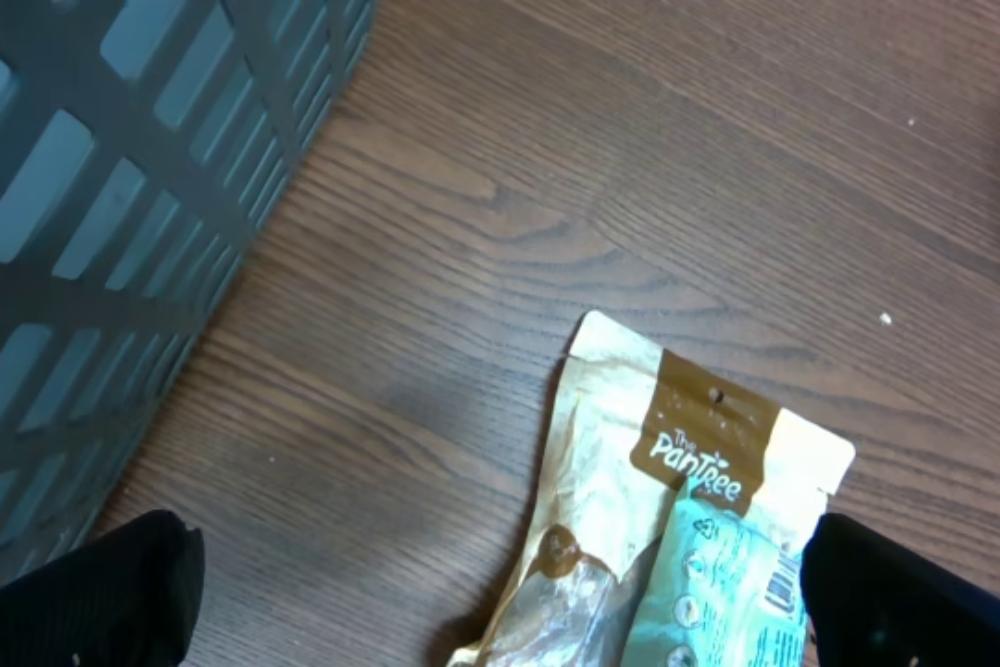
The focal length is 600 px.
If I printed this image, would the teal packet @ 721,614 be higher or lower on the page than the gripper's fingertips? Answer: The teal packet @ 721,614 is lower in the image.
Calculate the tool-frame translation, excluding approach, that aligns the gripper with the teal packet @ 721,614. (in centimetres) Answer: In the gripper's frame, pointing the fingers straight at the teal packet @ 721,614 calls for a shift of 10.0 centimetres right and 14.3 centimetres down.
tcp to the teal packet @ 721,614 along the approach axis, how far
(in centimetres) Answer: In the gripper's forward direction, the gap from the tips to the teal packet @ 721,614 measures 10.3 centimetres.
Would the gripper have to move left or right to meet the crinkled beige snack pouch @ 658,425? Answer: The crinkled beige snack pouch @ 658,425 lies to the gripper's right.
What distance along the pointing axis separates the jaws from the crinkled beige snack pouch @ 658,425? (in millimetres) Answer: Along the tool axis, the crinkled beige snack pouch @ 658,425 sits beyond the tool tip by 164 millimetres.
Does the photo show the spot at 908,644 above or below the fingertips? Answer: The spot at 908,644 appears below the fingertips in the photo.
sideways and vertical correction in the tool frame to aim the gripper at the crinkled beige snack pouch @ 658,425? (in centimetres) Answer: Aligning the claw with the crinkled beige snack pouch @ 658,425 in the gripper's own frame takes 8.2 centimetres right and 8.9 centimetres down.
